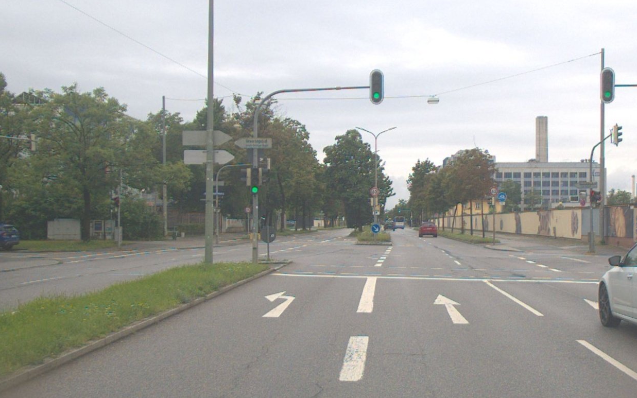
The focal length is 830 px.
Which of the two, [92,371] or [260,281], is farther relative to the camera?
[260,281]

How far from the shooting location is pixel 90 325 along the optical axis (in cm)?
1015

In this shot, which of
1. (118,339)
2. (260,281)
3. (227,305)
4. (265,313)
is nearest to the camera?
(118,339)

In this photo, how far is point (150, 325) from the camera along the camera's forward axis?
11793 millimetres

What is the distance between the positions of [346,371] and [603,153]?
44735 millimetres

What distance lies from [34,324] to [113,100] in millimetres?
48801

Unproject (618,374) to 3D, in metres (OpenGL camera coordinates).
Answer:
(3.14, -1.75, -8.48)

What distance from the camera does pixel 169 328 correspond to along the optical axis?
38.6 ft

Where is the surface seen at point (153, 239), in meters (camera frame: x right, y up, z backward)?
(-13.37, -3.11, -68.51)

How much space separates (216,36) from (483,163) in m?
43.0

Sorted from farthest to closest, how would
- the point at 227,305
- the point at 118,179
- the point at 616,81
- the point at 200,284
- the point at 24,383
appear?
the point at 118,179
the point at 616,81
the point at 200,284
the point at 227,305
the point at 24,383

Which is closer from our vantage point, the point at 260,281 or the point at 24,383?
the point at 24,383

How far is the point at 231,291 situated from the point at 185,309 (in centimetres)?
429

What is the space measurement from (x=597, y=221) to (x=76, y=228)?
40.5 metres

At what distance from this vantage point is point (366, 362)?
29.7 ft

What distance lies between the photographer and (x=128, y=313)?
38.4 ft

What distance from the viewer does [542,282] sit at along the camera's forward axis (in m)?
21.3

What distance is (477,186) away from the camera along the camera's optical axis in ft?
208

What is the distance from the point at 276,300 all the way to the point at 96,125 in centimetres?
4461

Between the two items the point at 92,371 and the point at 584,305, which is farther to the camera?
the point at 584,305

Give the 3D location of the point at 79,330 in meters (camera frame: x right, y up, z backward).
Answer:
(-2.78, -1.47, -9.89)

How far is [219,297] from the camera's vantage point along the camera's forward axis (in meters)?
16.4

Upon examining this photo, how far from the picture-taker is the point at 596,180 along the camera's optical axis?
145ft
